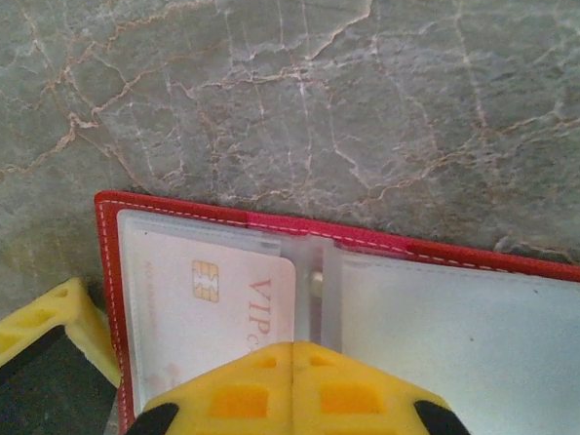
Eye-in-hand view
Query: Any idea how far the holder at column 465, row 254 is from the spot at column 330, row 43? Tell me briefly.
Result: About 5.5 centimetres, straight-line.
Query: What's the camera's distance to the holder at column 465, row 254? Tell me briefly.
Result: Close to 8.1 centimetres.
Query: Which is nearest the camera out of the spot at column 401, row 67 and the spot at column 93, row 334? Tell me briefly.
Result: It's the spot at column 401, row 67.
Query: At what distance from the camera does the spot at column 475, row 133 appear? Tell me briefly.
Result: Maybe 7.7 centimetres.
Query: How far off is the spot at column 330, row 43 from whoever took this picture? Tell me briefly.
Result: It's roughly 8.6 centimetres from the lens.
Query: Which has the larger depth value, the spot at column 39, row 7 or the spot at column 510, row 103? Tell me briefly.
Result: That would be the spot at column 39, row 7.
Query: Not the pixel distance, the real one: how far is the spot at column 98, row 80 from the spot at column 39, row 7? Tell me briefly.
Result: 3.5 centimetres
